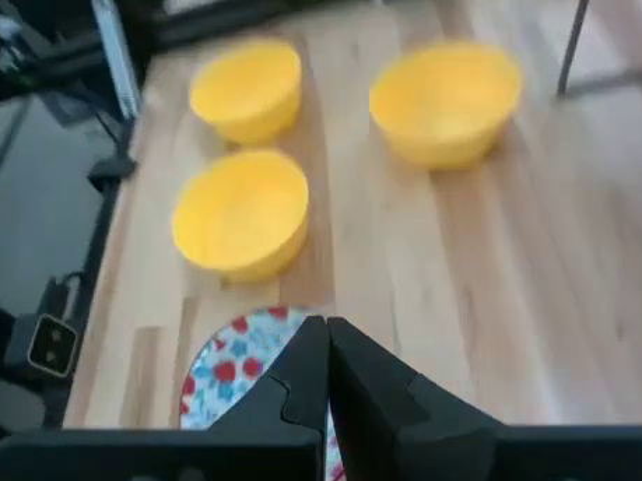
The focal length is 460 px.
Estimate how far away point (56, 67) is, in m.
0.65
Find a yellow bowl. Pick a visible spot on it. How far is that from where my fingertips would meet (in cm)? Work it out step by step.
Where the fingertips would meet: pixel (326, 332), depth ≈ 10.9 cm
Yellow bowl: pixel (445, 91), depth ≈ 40.8 cm
Forward = object depth - fingertip depth = 40.8 - 10.9 = 29.9 cm
Right of the fingertips ≈ 13.7 cm
Down from the fingertips ≈ -16.6 cm
Total distance = √(forward² + right² + down²) = √(29.9² + 13.7² + (-16.6)²) = 36.8 cm
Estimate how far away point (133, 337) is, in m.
0.40
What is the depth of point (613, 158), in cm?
35.0
